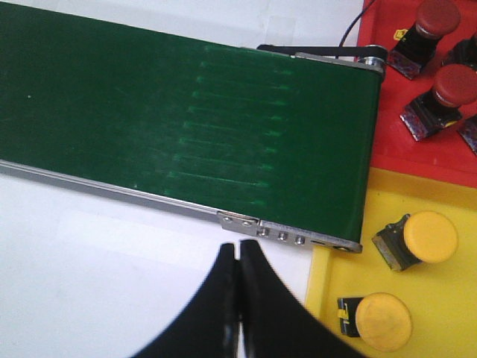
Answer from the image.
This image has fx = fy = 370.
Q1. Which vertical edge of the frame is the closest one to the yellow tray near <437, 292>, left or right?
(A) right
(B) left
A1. A

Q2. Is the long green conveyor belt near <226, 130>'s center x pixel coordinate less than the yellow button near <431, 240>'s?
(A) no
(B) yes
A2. B

